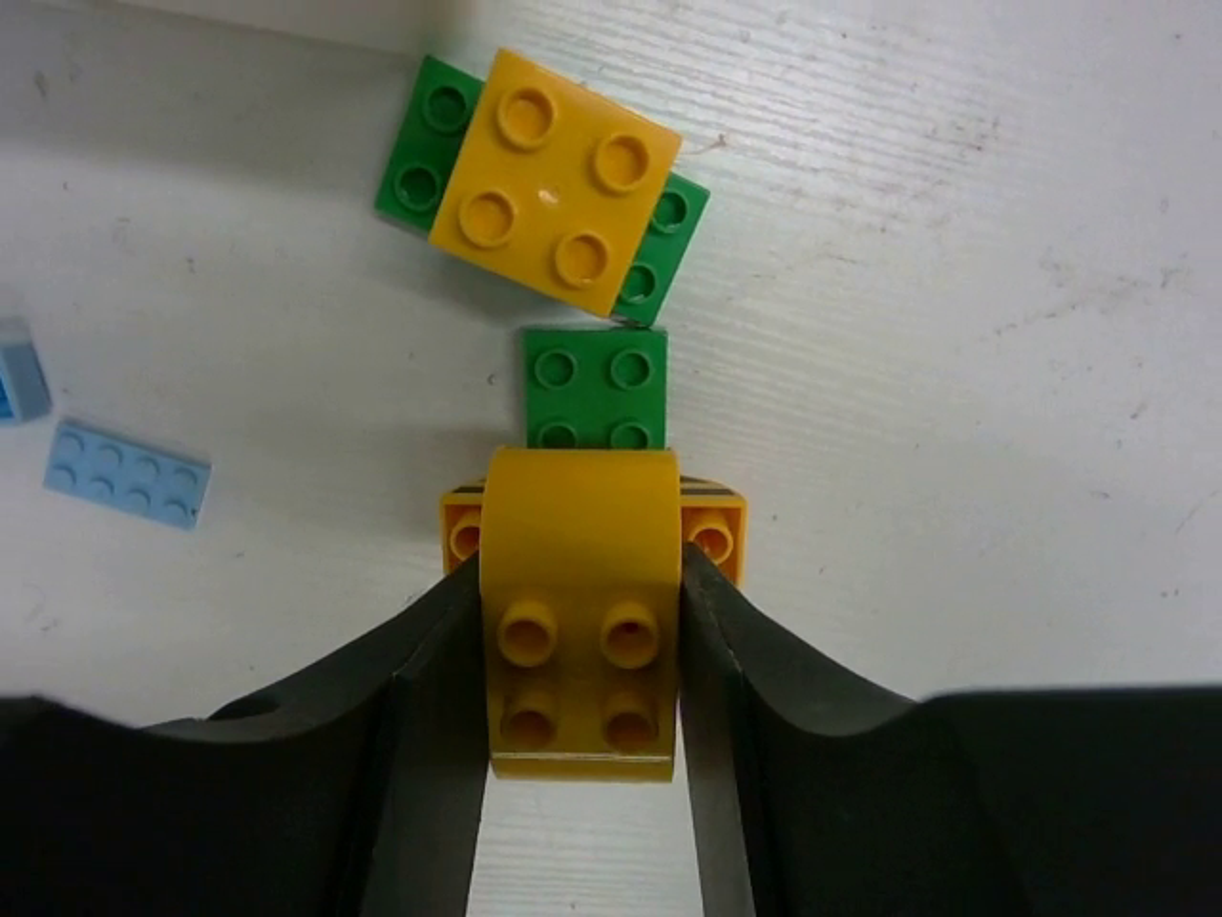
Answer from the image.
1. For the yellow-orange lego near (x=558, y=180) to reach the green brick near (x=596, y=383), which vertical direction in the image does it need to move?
Down.
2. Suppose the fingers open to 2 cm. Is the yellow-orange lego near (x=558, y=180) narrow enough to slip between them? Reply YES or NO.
NO.
